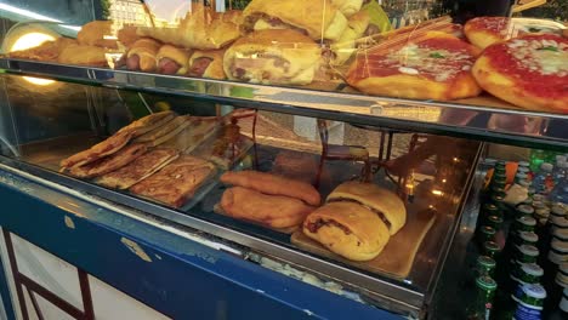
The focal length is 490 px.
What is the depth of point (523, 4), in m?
0.692
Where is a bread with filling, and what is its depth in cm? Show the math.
Pixel: (347, 230)
Edge pixels: (306, 218), (387, 241)
Size in pixels = √((387 − 306)² + (241 − 218)²) = 84 px
Real size ≈ 12.6 cm
Depth = focal length × real size ÷ size in pixels = 490 × 12.6 ÷ 84 = 73.5 cm
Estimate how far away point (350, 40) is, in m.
0.773
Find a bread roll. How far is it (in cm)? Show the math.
Pixel: (273, 58)
Edge pixels: (223, 60), (321, 56)
Size in pixels = √((321 − 223)² + (60 − 56)²) = 98 px
Real size ≈ 14.6 cm
Depth = focal length × real size ÷ size in pixels = 490 × 14.6 ÷ 98 = 73.0 cm
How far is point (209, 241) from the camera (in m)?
0.797
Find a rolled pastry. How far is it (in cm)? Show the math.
Pixel: (273, 186)
Edge pixels: (222, 175), (319, 195)
Size in pixels = √((319 − 222)² + (195 − 175)²) = 99 px
Real size ≈ 18.5 cm
Depth = focal length × real size ÷ size in pixels = 490 × 18.5 ÷ 99 = 91.6 cm
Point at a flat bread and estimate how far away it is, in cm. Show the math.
Pixel: (175, 181)
Edge pixels: (132, 193), (214, 165)
Size in pixels = √((214 − 132)² + (193 − 165)²) = 87 px
Real size ≈ 17.1 cm
Depth = focal length × real size ÷ size in pixels = 490 × 17.1 ÷ 87 = 96.3 cm
